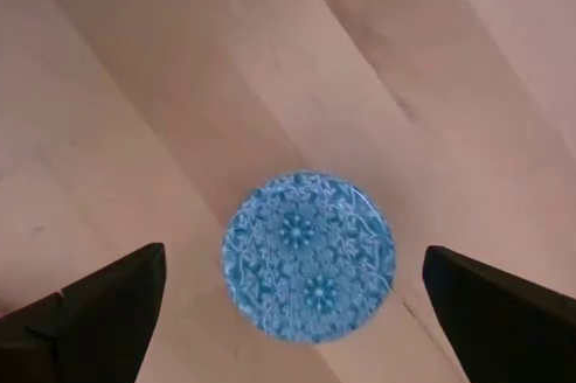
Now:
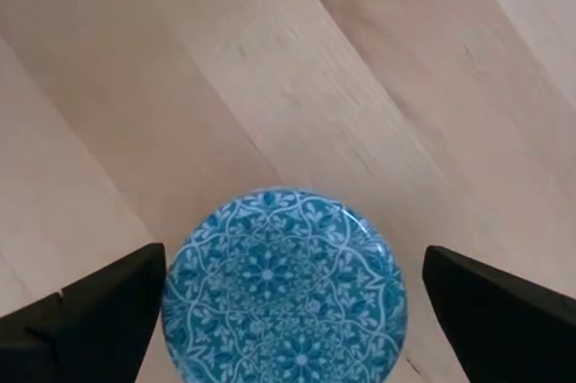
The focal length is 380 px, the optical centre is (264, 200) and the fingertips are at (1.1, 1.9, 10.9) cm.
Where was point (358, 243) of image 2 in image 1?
[361, 210]
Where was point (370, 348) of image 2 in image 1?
[368, 284]
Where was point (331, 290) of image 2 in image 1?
[341, 243]
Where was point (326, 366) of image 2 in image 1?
[337, 296]
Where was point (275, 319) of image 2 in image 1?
[301, 263]
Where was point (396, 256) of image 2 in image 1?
[388, 221]
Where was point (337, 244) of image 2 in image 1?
[345, 211]
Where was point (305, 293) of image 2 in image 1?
[322, 245]
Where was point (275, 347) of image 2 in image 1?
[301, 283]
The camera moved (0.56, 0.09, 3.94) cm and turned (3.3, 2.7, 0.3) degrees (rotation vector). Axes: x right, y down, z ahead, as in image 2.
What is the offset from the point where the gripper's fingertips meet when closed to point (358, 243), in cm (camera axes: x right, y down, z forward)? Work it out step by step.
Same point in image 1: (361, 210)
Lens distortion: small, but the shift is too small to rely on once the turn is undone
Depth ≈ 9.3 cm
Right of the camera = (x - centre x) × depth / focal length = (358 - 264) × 9.3 / 380 = 2.3 cm
Down from the camera = (y - centre y) × depth / focal length = (243 - 200) × 9.3 / 380 = 1.1 cm
Offset = (right, down, depth) - fingertips = (2.3, 1.1, 9.3) - (1.1, 1.9, 10.9) = (1.2, -0.8, -1.6) cm
If I closed now, would that point be between the fingertips? maybe
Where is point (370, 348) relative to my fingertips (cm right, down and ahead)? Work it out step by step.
Same point in image 1: (368, 284)
Lens distortion: small
With the camera's turn undone = (368, 284) rotated by (-3.3, -2.7, -0.3) degrees = (351, 306)
Shift in y = 306 - 348 = -42 px
Pixels from centre = 306 - 200 = 106 px
Depth = (focal length × move down - pixels from centre × move ahead) / shift = (380 × 0.09 - 106 × 3.94) / (-42) = (34.2 - 417.64) / (-42) = -383.44 / (-42) = 9.1 cm
Right of the camera = (x - centre x) × depth / focal length = (370 - 264) × 9.1 / 380 = 2.5 cm
Down from the camera = (y - centre y) × depth / focal length = (348 - 200) × 9.1 / 380 = 3.5 cm
Offset = (right, down, depth) - fingertips = (2.5, 3.5, 9.1) - (1.1, 1.9, 10.9) = (1.4, 1.6, -1.8) cm
If I closed now, would that point be between the fingertips? maybe
